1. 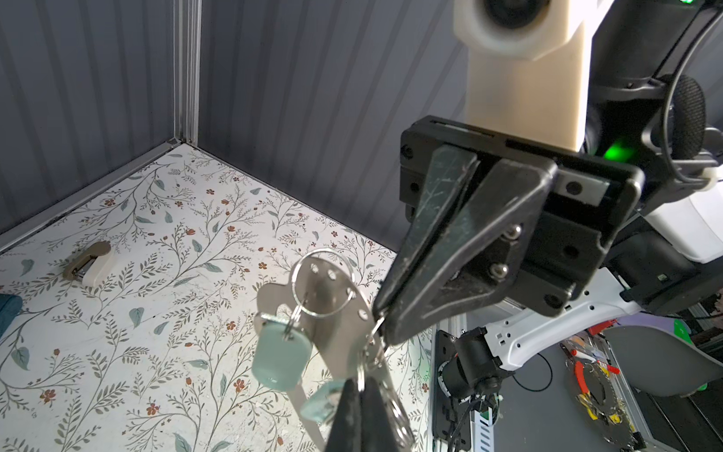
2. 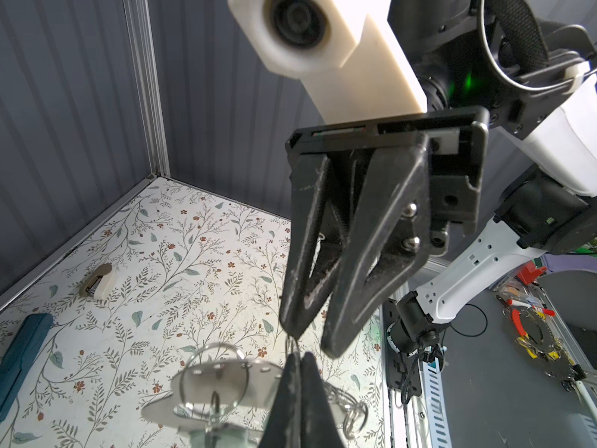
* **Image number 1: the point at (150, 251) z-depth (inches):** 20
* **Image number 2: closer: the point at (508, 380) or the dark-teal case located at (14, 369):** dark-teal case located at (14, 369)
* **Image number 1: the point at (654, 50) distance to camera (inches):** 6
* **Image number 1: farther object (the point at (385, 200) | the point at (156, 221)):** point at (385, 200)
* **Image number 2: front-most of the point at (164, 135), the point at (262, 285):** point at (262, 285)
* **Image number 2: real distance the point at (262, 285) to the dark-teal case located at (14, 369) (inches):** 16
